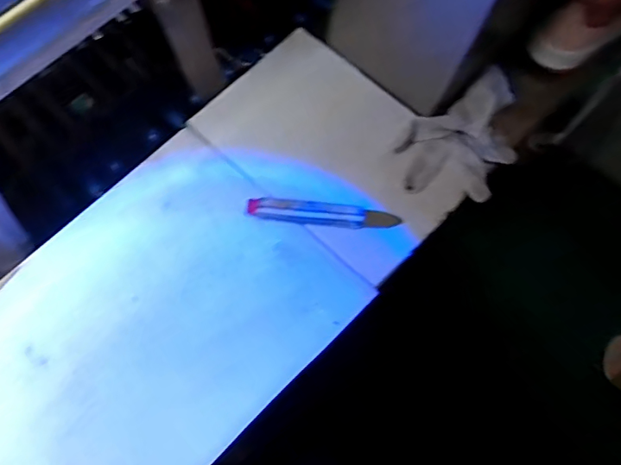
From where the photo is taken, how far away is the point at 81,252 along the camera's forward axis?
523mm

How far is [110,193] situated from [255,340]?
235 millimetres

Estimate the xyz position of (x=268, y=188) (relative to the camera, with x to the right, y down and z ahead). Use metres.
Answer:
(-0.049, -0.050, 0.571)

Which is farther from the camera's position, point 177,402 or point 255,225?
point 255,225

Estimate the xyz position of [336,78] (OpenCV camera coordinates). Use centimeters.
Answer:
(3.0, -18.6, 61.3)

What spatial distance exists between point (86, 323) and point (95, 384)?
0.204ft

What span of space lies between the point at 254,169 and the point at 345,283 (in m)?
0.169

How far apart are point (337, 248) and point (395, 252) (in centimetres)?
6.3

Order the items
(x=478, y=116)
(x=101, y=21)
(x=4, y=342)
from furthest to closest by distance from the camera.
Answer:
(x=478, y=116)
(x=4, y=342)
(x=101, y=21)

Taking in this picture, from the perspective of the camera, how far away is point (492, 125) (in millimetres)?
610

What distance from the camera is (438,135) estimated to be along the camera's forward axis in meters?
0.598

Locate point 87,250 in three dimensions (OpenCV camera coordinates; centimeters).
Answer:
(-24.4, 2.0, 52.5)

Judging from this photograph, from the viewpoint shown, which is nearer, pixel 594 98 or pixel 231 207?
pixel 231 207

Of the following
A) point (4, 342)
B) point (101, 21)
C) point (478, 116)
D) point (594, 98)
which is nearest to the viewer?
point (101, 21)

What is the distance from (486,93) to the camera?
59.4cm

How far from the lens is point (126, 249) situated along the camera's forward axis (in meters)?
0.528

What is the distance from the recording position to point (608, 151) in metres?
1.262

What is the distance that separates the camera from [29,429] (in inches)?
18.25

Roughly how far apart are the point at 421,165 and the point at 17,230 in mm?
446

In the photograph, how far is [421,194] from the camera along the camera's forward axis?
0.577 m

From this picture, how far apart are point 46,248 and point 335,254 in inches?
12.54

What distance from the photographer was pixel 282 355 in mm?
514

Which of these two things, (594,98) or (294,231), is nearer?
(294,231)
